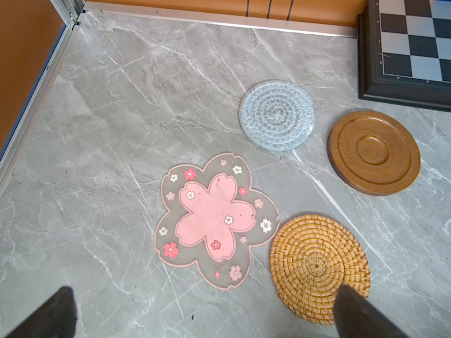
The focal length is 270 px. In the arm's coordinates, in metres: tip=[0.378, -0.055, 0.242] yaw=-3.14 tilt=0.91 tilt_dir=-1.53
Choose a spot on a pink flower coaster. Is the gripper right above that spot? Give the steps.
Pink flower coaster: at (221, 219)
Spot straight below the gripper: (211, 291)
Error right in the picture ~ 0.013 m
Error up in the picture ~ 0.075 m
Picture right, in the arm's axes = (cos(yaw), sin(yaw)) = (cos(-3.14), sin(-3.14)) = (-1.000, -0.002)
Picture up, in the arm's axes = (-sin(yaw), cos(yaw)) = (0.002, -1.000)
Move = error right * picture right + error up * picture up = 0.013 * (-1.000, -0.002) + 0.075 * (0.002, -1.000) = (-0.013, -0.075) m
New position = tip + move = (0.378, -0.055) + (-0.013, -0.075) = (0.365, -0.130) m
Distance to move = sqrt((-0.013)**2 + (-0.075)**2) = 0.076 m
Lined up (within 0.02 m)? 0.076 >= 0.02, so no
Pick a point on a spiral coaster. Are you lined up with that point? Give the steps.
Spiral coaster: at (276, 115)
Spot straight below the gripper: (211, 291)
Error right in the picture ~ 0.095 m
Error up in the picture ~ 0.207 m
Picture right, in the arm's axes = (cos(yaw), sin(yaw)) = (cos(-3.14), sin(-3.14)) = (-1.000, -0.002)
Picture up, in the arm's axes = (-sin(yaw), cos(yaw)) = (0.002, -1.000)
Move = error right * picture right + error up * picture up = 0.095 * (-1.000, -0.002) + 0.207 * (0.002, -1.000) = (-0.095, -0.207) m
New position = tip + move = (0.378, -0.055) + (-0.095, -0.207) = (0.283, -0.262) m
Distance to move = sqrt((-0.095)**2 + (-0.207)**2) = 0.228 m
Lined up (within 0.02 m)? 0.228 >= 0.02, so no
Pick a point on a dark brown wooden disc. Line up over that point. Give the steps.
Dark brown wooden disc: at (374, 153)
Spot straight below the gripper: (211, 291)
Error right in the picture ~ 0.216 m
Error up in the picture ~ 0.150 m
Picture right, in the arm's axes = (cos(yaw), sin(yaw)) = (cos(-3.14), sin(-3.14)) = (-1.000, -0.002)
Picture up, in the arm's axes = (-sin(yaw), cos(yaw)) = (0.002, -1.000)
Move = error right * picture right + error up * picture up = 0.216 * (-1.000, -0.002) + 0.150 * (0.002, -1.000) = (-0.216, -0.150) m
New position = tip + move = (0.378, -0.055) + (-0.216, -0.150) = (0.162, -0.205) m
Distance to move = sqrt((-0.216)**2 + (-0.150)**2) = 0.263 m
Lined up before the move (within 0.02 m)? 0.263 >= 0.02, so no
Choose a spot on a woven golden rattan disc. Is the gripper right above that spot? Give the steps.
Woven golden rattan disc: at (318, 259)
Spot straight below the gripper: (211, 291)
Error right in the picture ~ 0.123 m
Error up in the picture ~ 0.030 m
Picture right, in the arm's axes = (cos(yaw), sin(yaw)) = (cos(-3.14), sin(-3.14)) = (-1.000, -0.002)
Picture up, in the arm's axes = (-sin(yaw), cos(yaw)) = (0.002, -1.000)
Move = error right * picture right + error up * picture up = 0.123 * (-1.000, -0.002) + 0.030 * (0.002, -1.000) = (-0.123, -0.030) m
New position = tip + move = (0.378, -0.055) + (-0.123, -0.030) = (0.255, -0.085) m
Distance to move = sqrt((-0.123)**2 + (-0.030)**2) = 0.127 m
Lined up (within 0.02 m)? 0.127 >= 0.02, so no
